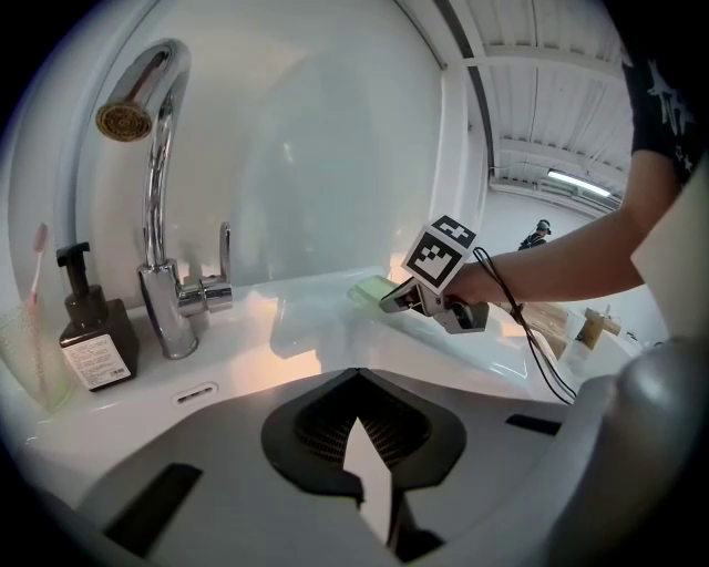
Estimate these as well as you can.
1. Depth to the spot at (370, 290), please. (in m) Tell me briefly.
Looks like 0.399 m.
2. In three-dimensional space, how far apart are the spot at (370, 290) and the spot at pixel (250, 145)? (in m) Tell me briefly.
0.433 m or so.
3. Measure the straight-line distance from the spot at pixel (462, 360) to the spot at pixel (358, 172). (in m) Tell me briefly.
Estimated: 0.606 m.
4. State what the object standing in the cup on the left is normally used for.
It is a toothbrush, normally used for cleaning teeth.
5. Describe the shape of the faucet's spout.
The spout is a tall tube that curves over at the top like a hook.
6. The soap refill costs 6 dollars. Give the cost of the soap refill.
6 dollars
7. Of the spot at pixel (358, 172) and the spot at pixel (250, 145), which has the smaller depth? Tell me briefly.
The spot at pixel (250, 145), it seems.
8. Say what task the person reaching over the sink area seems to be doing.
Handling or wiping with a green item
